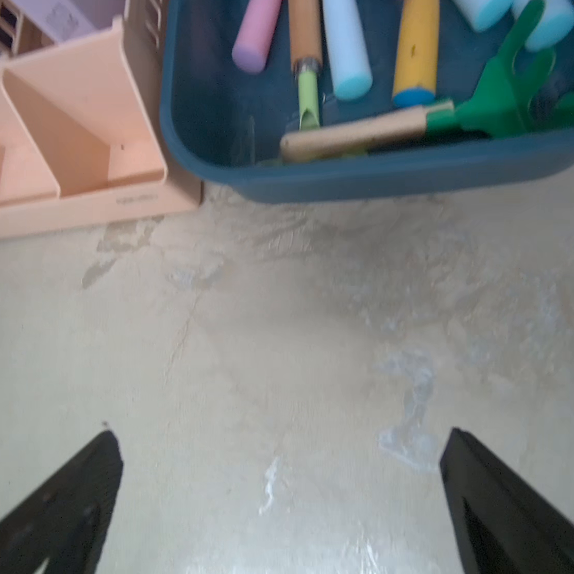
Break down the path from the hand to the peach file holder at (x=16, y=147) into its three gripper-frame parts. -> left by 22.0 centimeters, then up by 4.0 centimeters, then forward by 22.7 centimeters
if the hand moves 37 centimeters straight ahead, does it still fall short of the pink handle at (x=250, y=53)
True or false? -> false
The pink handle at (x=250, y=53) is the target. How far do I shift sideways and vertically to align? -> left by 2.7 centimeters, then up by 10.3 centimeters
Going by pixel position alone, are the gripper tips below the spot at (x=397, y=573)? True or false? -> false
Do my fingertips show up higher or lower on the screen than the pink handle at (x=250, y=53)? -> lower
